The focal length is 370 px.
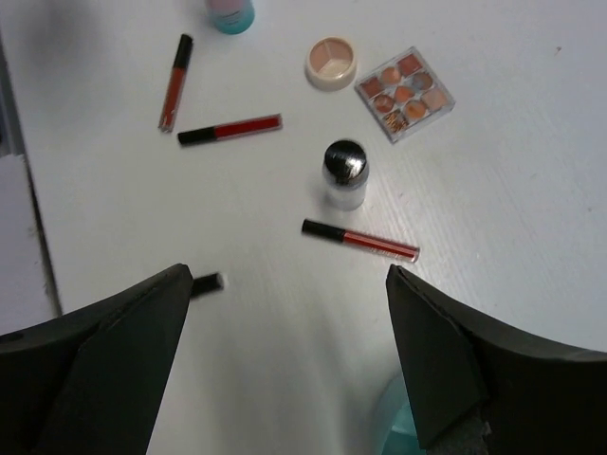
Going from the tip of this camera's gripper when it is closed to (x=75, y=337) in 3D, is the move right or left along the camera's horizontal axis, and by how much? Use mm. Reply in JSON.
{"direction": "left", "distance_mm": 41}

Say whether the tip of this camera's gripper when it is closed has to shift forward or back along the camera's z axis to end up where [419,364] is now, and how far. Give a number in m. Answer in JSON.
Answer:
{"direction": "back", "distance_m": 0.040}

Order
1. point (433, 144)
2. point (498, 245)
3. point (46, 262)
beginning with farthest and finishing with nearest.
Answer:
point (46, 262), point (433, 144), point (498, 245)

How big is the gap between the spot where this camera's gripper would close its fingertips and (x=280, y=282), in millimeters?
190

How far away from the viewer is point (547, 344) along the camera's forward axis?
75mm

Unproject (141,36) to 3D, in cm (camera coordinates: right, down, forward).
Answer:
(-17.6, -21.4, 39.9)

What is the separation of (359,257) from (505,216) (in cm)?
13.2

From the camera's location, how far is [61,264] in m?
0.366

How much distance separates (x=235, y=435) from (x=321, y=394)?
0.083m

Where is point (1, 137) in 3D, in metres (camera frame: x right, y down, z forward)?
(-0.330, -0.104, 0.400)

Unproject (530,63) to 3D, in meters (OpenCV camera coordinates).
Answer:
(0.211, -0.158, 0.341)

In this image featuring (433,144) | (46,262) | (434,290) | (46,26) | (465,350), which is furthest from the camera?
(46,26)

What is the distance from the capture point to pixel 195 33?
1.283ft

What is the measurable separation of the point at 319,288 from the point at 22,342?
0.890ft

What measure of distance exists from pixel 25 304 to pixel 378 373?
34.4cm

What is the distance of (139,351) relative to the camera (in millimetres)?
104

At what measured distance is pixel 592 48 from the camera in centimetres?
33.6

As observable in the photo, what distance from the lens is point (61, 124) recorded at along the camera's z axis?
394 millimetres

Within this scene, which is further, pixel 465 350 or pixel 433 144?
pixel 433 144

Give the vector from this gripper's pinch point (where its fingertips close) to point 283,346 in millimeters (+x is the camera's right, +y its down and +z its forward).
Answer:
(-12, 83, 178)

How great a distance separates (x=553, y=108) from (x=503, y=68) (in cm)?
5.8

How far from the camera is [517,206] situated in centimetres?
32.2

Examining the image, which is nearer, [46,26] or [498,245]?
[498,245]

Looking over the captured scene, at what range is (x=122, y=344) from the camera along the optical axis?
0.094 metres

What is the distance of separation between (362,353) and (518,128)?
0.245 metres

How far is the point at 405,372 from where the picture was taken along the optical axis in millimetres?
125

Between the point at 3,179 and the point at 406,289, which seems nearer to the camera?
the point at 406,289
